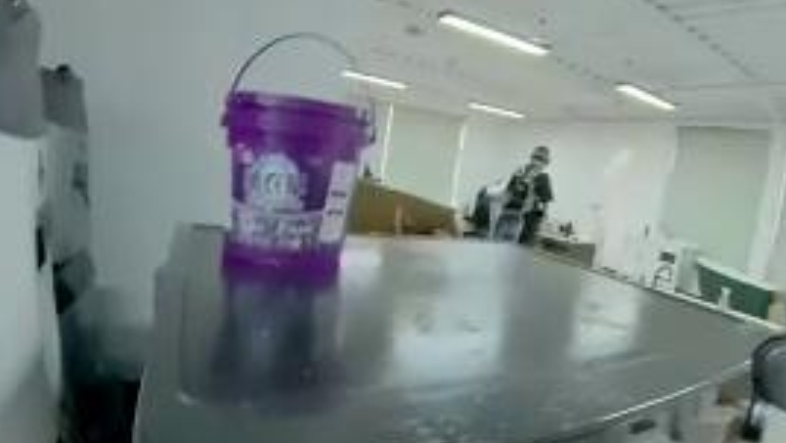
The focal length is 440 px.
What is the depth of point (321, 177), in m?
0.432
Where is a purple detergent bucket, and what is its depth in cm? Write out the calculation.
Position in the image: (300, 151)
Edges: (233, 156), (359, 156)
Apparent size = 359 − 233 = 126 px
Physical size ≈ 12.8 cm
Depth = focal length × physical size ÷ apparent size = 440 × 12.8 ÷ 126 = 44.7 cm
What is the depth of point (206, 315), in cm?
28.3
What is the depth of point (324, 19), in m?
1.520
